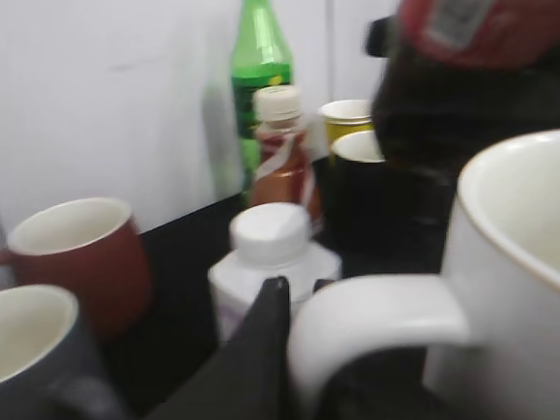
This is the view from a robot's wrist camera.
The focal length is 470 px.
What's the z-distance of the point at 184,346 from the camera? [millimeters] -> Somewhere near 326 millimeters.
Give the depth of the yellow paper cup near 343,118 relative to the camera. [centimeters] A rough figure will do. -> It's about 53 centimeters away.
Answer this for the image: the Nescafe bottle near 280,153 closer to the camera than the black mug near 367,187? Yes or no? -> Yes
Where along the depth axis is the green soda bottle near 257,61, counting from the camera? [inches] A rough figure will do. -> The green soda bottle near 257,61 sits about 17 inches away.
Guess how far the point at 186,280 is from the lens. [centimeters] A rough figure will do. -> It's 39 centimeters away.
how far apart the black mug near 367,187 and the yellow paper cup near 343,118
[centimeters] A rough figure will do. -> About 16 centimeters.
